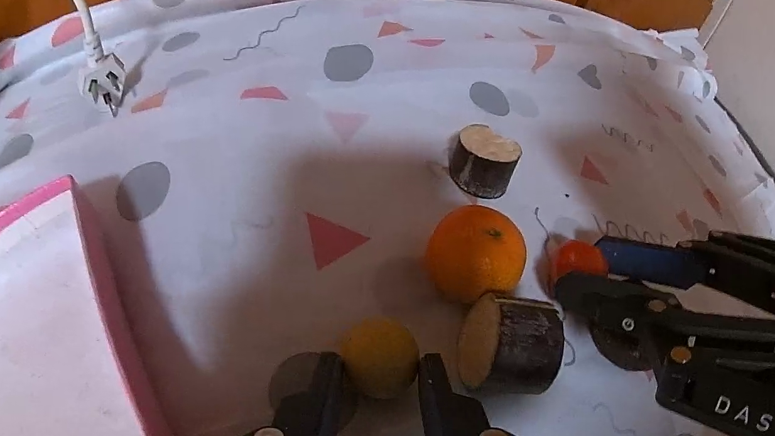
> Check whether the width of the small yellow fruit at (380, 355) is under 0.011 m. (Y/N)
N
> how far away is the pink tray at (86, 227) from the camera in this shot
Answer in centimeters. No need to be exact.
11 cm
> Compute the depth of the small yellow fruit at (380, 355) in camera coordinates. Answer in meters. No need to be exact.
0.12 m
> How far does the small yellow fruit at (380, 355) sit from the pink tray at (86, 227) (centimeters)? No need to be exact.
12 cm
